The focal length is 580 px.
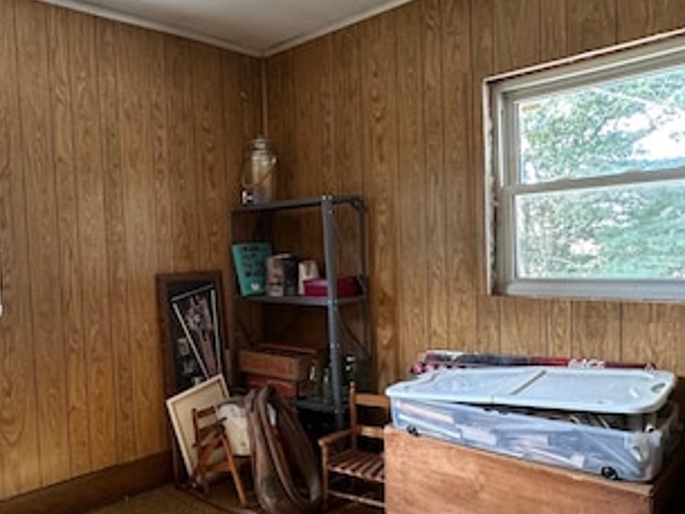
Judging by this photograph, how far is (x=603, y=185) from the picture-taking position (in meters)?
2.36

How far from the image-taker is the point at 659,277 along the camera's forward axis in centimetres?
226

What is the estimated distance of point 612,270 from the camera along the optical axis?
237 cm

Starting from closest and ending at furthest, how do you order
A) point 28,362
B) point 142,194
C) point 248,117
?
point 28,362 → point 142,194 → point 248,117

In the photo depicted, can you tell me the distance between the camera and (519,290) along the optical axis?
2.54 m

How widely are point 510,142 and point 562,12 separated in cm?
50

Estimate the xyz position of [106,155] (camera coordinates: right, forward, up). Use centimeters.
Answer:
(-111, 255, 47)

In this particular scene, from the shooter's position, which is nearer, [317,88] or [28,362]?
[28,362]

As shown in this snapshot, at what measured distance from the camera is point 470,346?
8.59ft

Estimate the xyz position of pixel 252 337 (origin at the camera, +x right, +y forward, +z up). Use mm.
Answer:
(-531, 3205, -459)

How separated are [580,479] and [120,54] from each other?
8.28 feet

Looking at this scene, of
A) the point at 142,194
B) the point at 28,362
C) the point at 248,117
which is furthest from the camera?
the point at 248,117

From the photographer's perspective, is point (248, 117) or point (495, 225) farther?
point (248, 117)

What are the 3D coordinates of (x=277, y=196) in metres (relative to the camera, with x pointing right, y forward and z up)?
(-0.39, 3.20, 0.34)

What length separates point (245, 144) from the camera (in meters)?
3.18

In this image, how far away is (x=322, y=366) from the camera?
2.97m

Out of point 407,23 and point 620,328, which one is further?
point 407,23

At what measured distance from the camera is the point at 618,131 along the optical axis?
234 centimetres

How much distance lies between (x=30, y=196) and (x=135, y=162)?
1.81 feet

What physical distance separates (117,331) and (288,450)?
974 mm

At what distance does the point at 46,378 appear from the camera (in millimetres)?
2306

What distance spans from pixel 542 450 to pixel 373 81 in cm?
177

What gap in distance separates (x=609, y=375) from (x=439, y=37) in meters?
1.53
